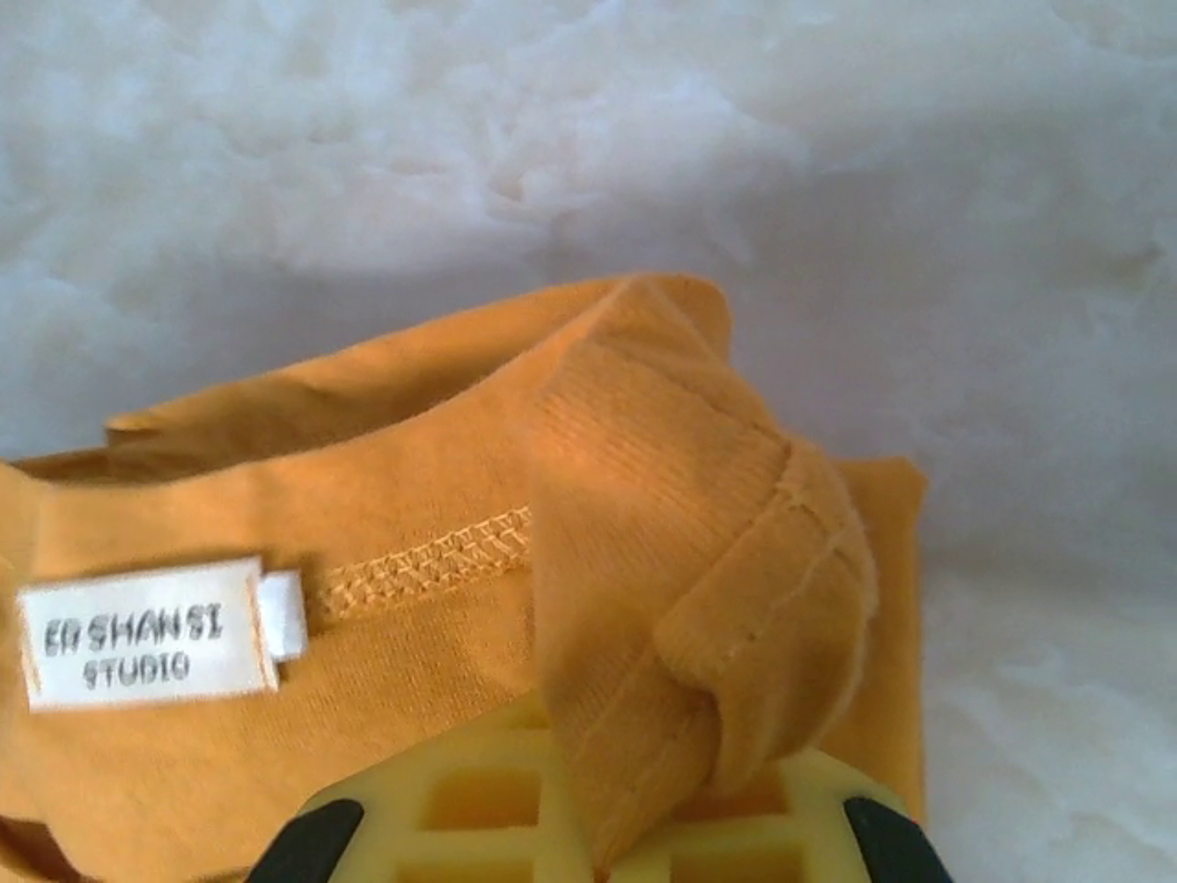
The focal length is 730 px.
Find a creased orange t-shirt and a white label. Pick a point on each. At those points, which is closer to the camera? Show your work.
Creased orange t-shirt: pixel (696, 606), depth ≈ 6.0 cm
White label: pixel (160, 635), depth ≈ 9.5 cm
Comparison: 6.0 < 9.5
Closer: creased orange t-shirt
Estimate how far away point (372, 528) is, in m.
0.096
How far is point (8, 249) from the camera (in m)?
0.292
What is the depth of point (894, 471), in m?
0.155
